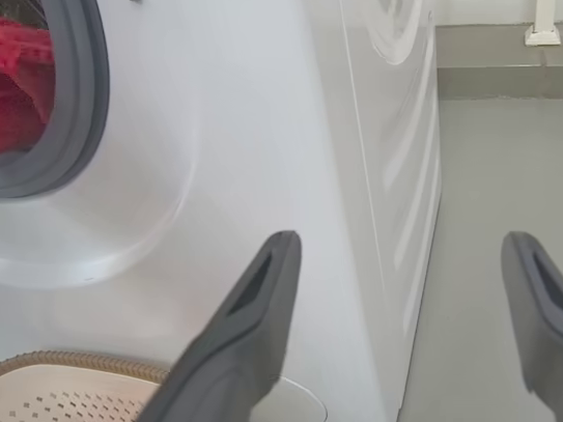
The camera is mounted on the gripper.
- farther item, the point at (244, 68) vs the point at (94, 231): the point at (94, 231)
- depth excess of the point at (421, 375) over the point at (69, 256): 8.9 cm
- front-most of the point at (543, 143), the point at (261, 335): the point at (261, 335)
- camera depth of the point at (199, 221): 35.1 cm
